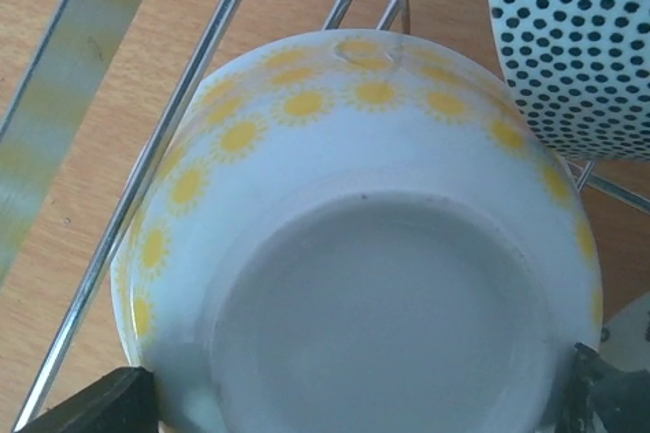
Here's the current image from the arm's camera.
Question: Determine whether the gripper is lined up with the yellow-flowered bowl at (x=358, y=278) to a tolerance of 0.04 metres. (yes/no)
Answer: Yes.

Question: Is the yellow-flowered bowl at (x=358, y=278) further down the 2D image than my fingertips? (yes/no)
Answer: No.

